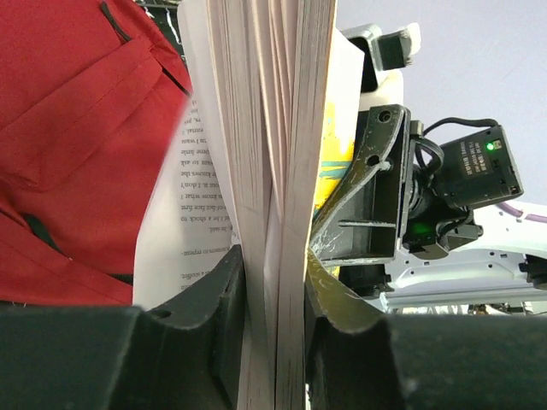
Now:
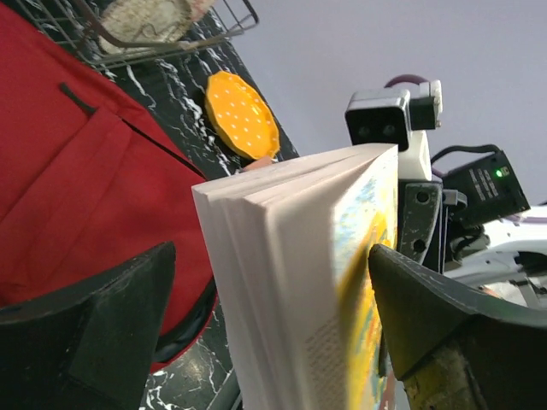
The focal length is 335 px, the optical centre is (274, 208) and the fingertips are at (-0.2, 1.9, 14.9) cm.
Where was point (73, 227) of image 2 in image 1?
[89, 142]
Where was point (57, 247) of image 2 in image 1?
[71, 156]
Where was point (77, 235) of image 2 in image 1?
[92, 151]
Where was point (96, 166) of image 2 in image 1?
[121, 92]
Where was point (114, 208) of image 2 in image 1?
[131, 138]
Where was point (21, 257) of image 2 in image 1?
[35, 155]
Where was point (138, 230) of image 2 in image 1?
[150, 165]
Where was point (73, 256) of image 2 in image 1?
[86, 170]
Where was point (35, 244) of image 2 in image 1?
[50, 147]
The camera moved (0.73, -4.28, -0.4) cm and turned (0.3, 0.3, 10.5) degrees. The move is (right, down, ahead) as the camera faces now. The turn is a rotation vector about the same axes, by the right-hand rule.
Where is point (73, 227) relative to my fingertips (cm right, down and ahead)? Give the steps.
In image 1: (89, 142)
Lens distortion: small
With the camera's turn undone = (89, 142) rotated by (-0.3, -0.3, -10.5) degrees = (78, 179)
Parallax in y = 179 − 227 = -48 px
Pixels from centre = 179 − 208 = -29 px
Depth = (focal length × move down − pixels from centre × move ahead) ÷ parallax = (335 × (-4.28) − (-29) × (-0.4)) ÷ (-48) = (-1433.8 − 11.6) ÷ (-48) = -1445.4 ÷ (-48) = 30.1 cm
Right of the camera ≈ -18.4 cm
Down from the camera ≈ 1.8 cm
From the fingertips = (right, down, depth) − fingertips = (-18.4, 1.8, 30.1) − (-0.2, 1.9, 14.9) = (-18.2, -0.1, 15.2) cm
Between the fingers? no
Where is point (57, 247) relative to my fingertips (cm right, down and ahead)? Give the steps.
In image 1: (71, 156)
Lens distortion: small
With the camera's turn undone = (71, 156) rotated by (-0.3, -0.3, -10.5) degrees = (63, 196)
Parallax in y = 196 − 247 = -51 px
Pixels from centre = 196 − 208 = -12 px
Depth = (focal length × move down − pixels from centre × move ahead) ÷ parallax = (335 × (-4.28) − (-12) × (-0.4)) ÷ (-51) = (-1433.8 − 4.8) ÷ (-51) = -1438.6 ÷ (-51) = 28.2 cm
Right of the camera ≈ -18.5 cm
Down from the camera ≈ 3.3 cm
From the fingertips = (right, down, depth) − fingertips = (-18.5, 3.3, 28.2) − (-0.2, 1.9, 14.9) = (-18.3, 1.4, 13.3) cm
Between the fingers? no
